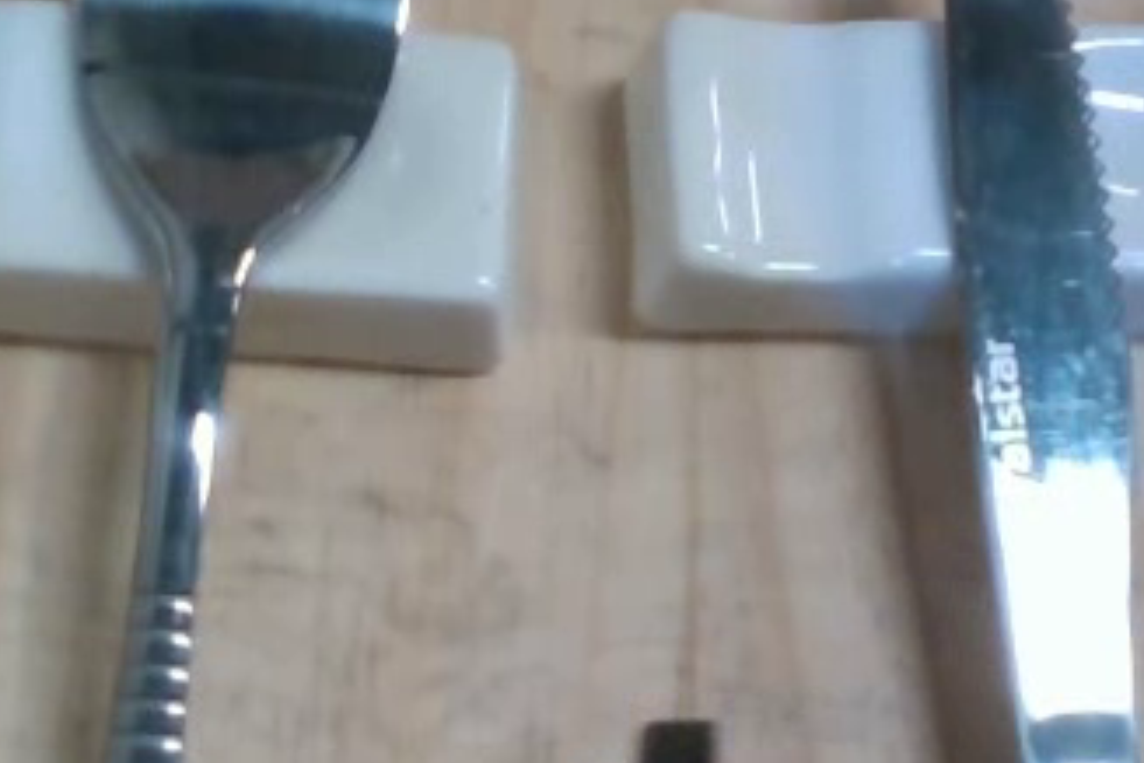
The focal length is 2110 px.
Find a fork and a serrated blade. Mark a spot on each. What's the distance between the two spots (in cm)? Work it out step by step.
Fork: at (232, 68), depth ≈ 20.2 cm
Serrated blade: at (1033, 239), depth ≈ 22.1 cm
Difference across the image ≈ 8.1 cm
Depth difference = 22.1 − 20.2 = 1.9 cm
Total distance = √(difference across the image² + depth difference²) = √(8.1² + 1.9²) = 8.3 cm
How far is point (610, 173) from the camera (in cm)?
23.4
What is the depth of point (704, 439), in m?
0.225
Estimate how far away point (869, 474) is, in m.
0.226
